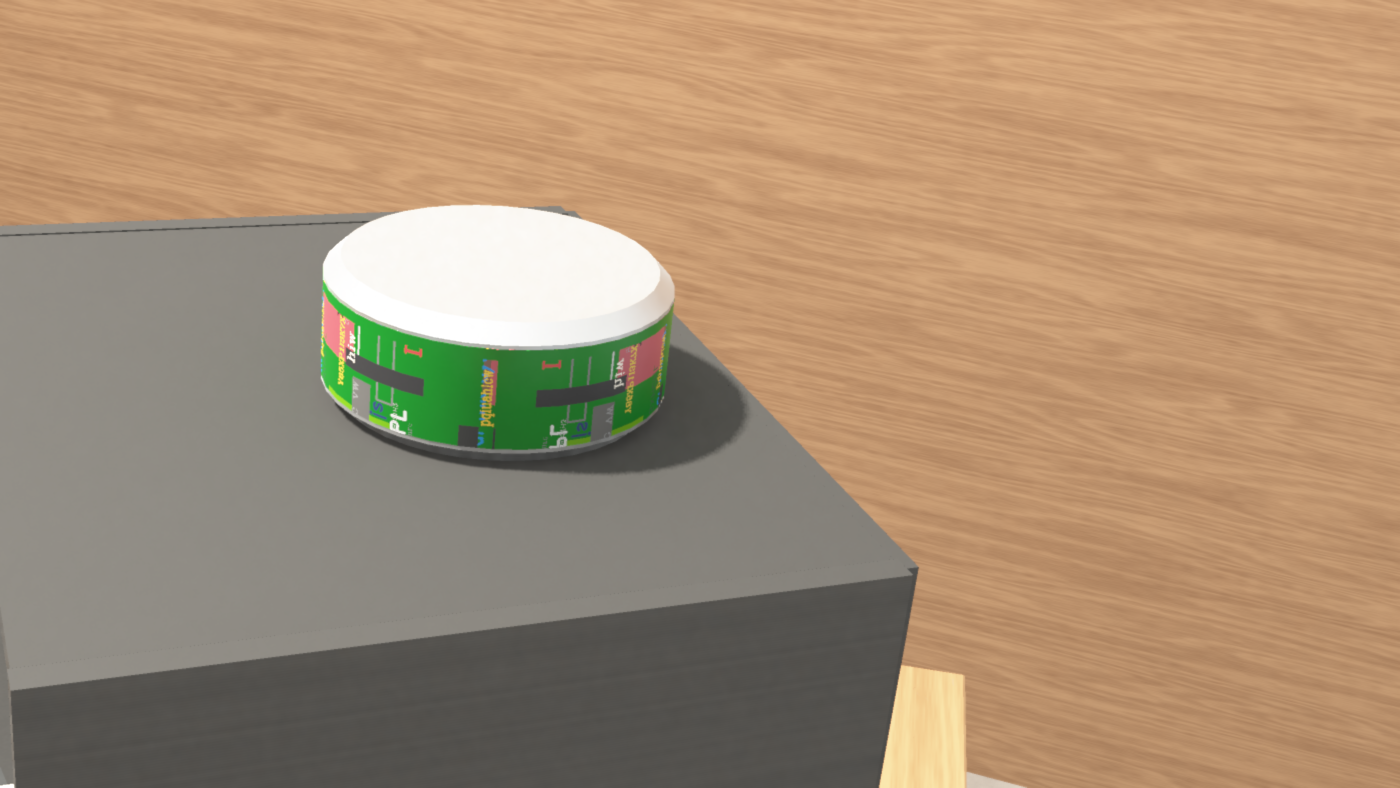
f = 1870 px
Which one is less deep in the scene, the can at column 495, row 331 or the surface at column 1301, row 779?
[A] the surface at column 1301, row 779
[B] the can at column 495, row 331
[B] the can at column 495, row 331
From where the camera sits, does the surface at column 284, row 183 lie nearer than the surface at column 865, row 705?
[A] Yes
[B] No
[B] No
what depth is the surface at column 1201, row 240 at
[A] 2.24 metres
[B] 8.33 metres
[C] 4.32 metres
[A] 2.24 metres
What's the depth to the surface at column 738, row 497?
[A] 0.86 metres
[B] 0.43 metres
[B] 0.43 metres
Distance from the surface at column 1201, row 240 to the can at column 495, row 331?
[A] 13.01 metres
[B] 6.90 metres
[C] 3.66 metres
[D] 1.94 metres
[D] 1.94 metres
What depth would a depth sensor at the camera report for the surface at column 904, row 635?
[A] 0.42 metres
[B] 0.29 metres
[A] 0.42 metres
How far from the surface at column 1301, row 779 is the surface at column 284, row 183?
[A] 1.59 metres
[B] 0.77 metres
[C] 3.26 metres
[A] 1.59 metres
